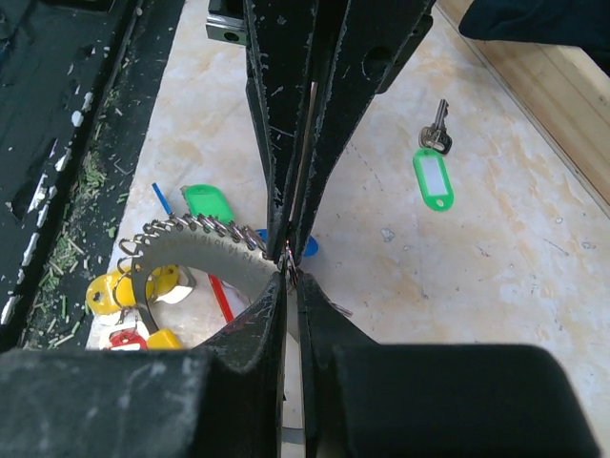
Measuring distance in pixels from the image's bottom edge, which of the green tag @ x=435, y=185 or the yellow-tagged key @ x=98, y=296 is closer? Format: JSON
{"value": "the yellow-tagged key"}
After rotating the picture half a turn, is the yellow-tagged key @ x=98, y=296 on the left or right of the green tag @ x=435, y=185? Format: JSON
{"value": "right"}
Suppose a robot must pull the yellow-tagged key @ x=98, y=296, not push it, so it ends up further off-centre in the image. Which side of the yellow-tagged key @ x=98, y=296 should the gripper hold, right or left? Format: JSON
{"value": "left"}
